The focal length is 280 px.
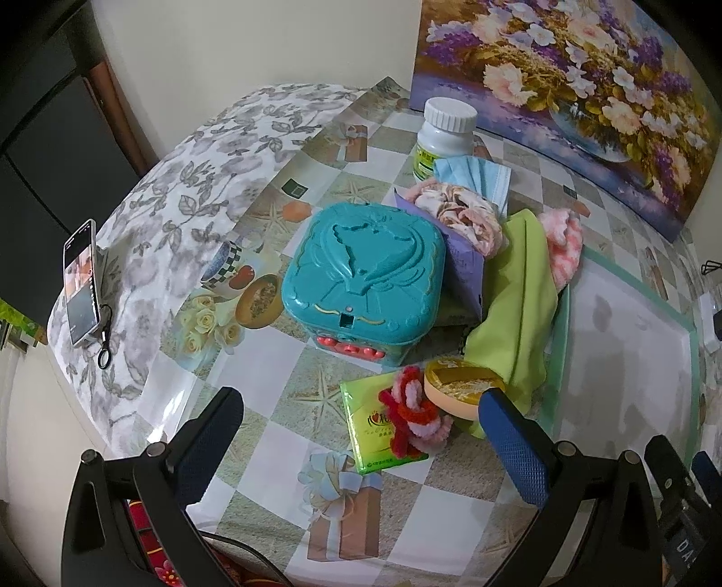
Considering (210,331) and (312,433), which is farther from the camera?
(210,331)

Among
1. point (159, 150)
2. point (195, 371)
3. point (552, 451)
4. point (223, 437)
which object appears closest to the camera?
point (552, 451)

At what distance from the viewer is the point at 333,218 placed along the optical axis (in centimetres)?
14.6

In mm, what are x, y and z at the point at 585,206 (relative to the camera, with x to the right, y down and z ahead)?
(303, -140, 260)

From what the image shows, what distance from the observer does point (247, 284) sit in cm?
22.0

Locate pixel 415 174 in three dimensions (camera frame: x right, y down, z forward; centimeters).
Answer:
(5.8, -14.0, 25.9)

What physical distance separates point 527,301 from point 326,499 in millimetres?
190

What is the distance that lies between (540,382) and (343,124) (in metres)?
0.365

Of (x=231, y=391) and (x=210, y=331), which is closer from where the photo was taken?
(x=231, y=391)

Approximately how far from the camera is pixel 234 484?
15.8 centimetres

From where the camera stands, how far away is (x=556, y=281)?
0.586 feet

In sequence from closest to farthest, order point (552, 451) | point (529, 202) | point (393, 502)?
point (552, 451) → point (393, 502) → point (529, 202)

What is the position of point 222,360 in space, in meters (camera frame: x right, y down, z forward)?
(-0.106, 0.039, 0.194)

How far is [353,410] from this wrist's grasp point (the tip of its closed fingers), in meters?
0.043

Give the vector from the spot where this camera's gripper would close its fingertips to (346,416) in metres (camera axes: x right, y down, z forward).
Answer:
(-0.008, 0.032, 0.034)

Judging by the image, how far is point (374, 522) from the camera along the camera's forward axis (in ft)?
0.480

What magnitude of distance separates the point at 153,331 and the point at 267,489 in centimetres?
17.8

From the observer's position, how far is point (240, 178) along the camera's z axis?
0.292 metres

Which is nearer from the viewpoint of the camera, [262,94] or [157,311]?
[157,311]

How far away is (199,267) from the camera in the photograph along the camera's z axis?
0.780ft

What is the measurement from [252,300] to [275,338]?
3.9 centimetres

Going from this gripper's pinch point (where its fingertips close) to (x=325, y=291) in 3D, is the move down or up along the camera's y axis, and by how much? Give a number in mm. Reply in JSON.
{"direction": "up", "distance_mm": 43}

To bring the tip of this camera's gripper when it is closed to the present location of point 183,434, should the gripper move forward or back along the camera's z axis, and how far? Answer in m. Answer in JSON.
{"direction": "back", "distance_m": 0.062}

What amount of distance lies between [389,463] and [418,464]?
0.031 meters

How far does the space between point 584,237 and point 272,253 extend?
333 millimetres

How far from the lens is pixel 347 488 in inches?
6.28

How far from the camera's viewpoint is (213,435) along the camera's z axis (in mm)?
77
